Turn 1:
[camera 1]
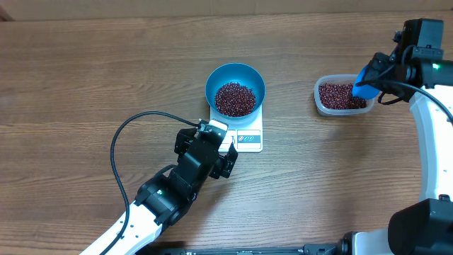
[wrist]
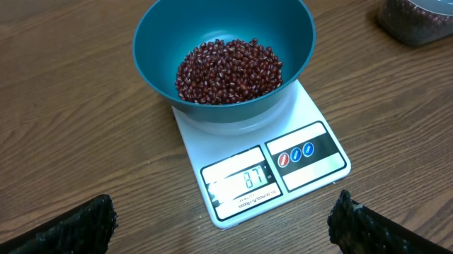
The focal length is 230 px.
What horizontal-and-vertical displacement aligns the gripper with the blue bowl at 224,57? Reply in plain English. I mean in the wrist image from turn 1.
0.3 centimetres left and 3.0 centimetres up.
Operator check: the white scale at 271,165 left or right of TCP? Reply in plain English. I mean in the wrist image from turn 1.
Right for the white scale at 271,165.
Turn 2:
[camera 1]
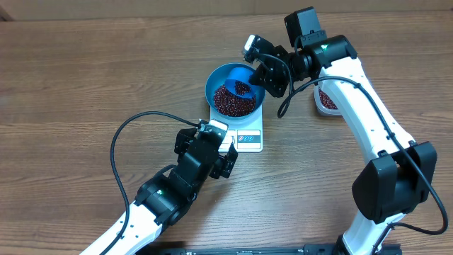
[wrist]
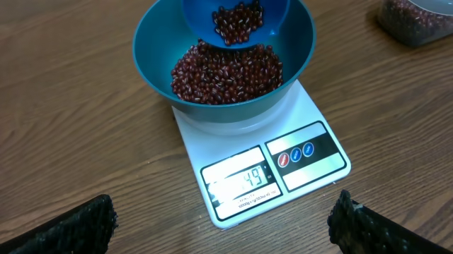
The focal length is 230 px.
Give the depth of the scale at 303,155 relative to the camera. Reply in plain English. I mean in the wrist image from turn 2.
About 23.6 centimetres.
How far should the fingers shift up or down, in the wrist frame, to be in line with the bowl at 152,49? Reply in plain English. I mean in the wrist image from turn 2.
A correction of 4.1 centimetres up.
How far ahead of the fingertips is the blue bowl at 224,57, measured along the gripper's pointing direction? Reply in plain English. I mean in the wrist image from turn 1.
Around 19.6 centimetres forward.
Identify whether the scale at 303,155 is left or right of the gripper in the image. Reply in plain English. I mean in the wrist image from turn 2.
Right, judging by the image.
